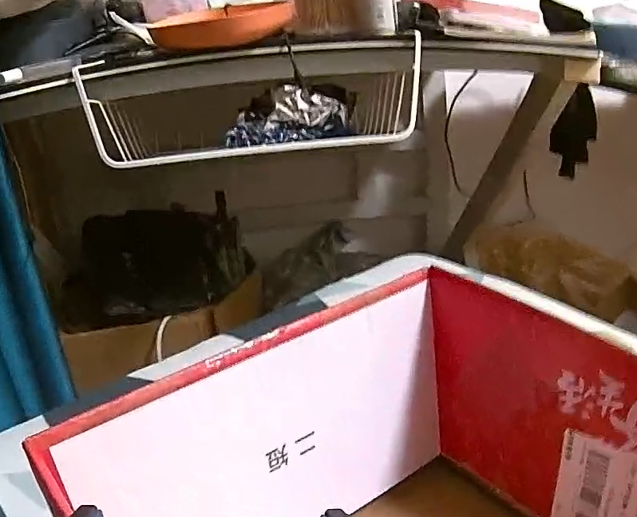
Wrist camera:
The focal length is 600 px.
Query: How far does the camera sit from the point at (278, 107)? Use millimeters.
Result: I'd estimate 661 millimeters.
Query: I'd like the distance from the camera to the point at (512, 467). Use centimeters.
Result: About 29.4 centimeters.
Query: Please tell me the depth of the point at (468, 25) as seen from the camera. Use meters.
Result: It's 0.591 meters away.
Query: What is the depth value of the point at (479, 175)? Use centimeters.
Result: Around 119.2 centimeters.
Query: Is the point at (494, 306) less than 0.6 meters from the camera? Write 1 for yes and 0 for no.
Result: 1
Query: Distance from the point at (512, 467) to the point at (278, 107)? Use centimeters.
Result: Straight line: 48.2 centimeters.
